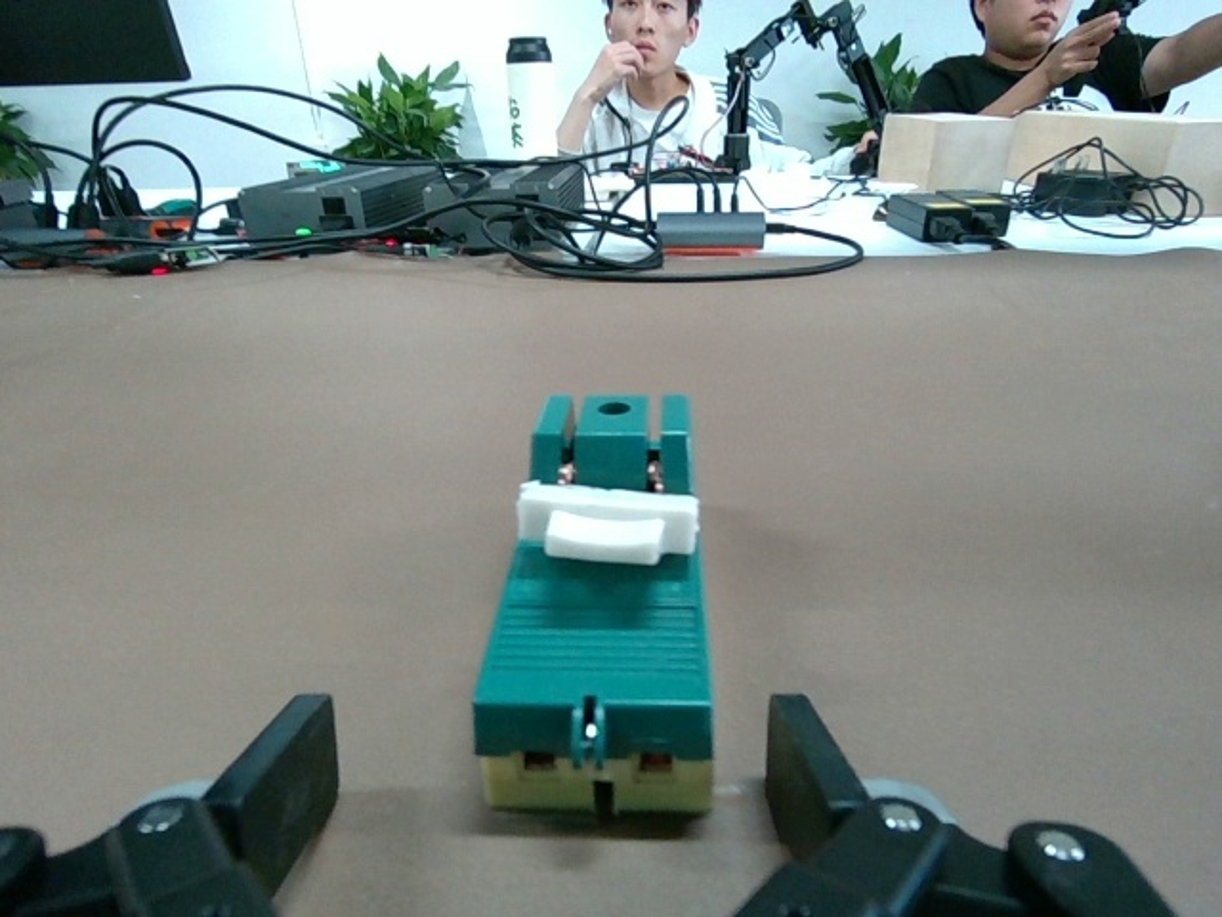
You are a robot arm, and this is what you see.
Operator: Please work out how wide the load switch is. (in centimetres) Roughly is fine. Leave out the unit.
Robot: 4
